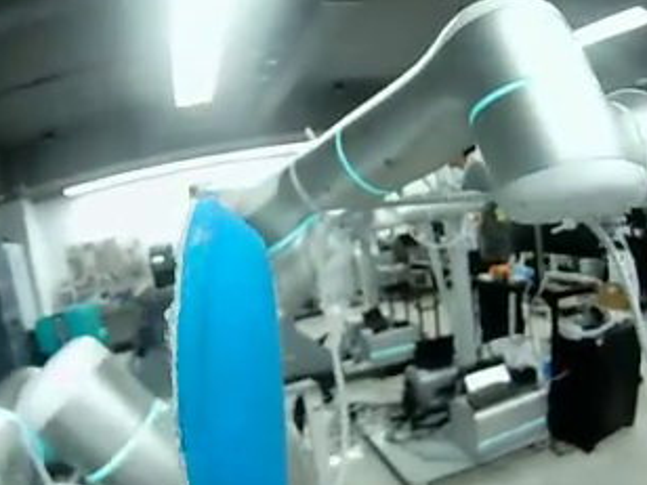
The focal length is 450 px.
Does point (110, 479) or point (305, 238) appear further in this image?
point (305, 238)

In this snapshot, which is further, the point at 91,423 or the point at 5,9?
the point at 5,9

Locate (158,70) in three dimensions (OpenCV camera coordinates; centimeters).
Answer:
(-157.5, -183.5, 410.2)

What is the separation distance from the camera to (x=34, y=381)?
29.2 cm

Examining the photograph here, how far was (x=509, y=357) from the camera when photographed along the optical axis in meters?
2.054

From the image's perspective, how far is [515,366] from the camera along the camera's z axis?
6.318 ft

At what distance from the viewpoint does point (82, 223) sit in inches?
198.53

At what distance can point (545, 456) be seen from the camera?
169.1cm

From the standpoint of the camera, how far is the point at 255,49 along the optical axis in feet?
13.336

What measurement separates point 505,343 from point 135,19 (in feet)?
11.583

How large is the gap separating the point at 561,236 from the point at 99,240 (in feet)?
16.213

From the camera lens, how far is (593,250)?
5.763ft

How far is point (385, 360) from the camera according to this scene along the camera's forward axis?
10.399 feet

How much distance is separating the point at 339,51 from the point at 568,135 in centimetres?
467.5

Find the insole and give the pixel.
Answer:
[236, 458]

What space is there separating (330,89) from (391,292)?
2907 mm

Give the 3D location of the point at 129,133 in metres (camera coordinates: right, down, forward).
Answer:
(-2.341, -1.468, 5.110)

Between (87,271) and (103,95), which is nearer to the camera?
(103,95)
